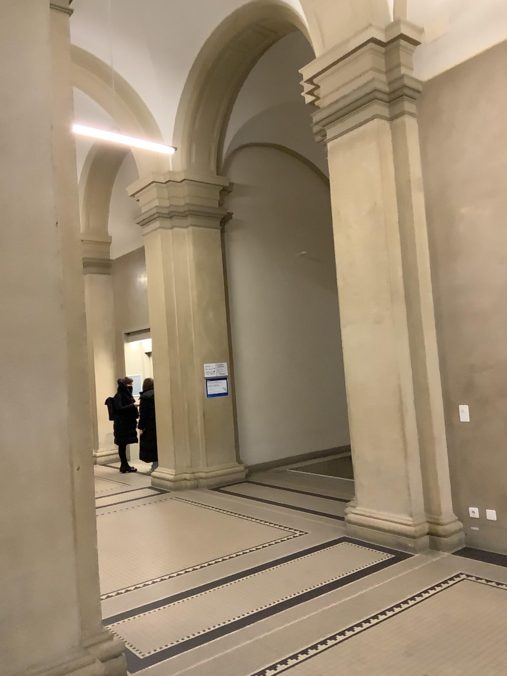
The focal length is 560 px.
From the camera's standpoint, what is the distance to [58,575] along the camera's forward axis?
2.92m

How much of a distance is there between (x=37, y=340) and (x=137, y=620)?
2088mm

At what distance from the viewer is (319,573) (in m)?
4.38

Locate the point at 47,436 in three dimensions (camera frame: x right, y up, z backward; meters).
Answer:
(-1.07, -0.55, -2.93)

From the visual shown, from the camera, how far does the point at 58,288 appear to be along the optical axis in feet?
10.0

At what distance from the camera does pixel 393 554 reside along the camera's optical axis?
15.3ft

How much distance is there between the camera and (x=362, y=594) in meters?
3.96

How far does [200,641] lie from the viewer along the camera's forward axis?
342cm

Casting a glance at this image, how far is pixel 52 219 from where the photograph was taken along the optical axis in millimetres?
3137

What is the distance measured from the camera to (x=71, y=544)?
3.00m

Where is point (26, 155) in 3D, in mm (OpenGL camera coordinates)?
(-1218, 942, -3023)

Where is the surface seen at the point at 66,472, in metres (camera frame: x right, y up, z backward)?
(-0.99, -0.75, -2.98)

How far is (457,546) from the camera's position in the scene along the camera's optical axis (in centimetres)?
470

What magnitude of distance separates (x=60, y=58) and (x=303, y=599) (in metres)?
3.81
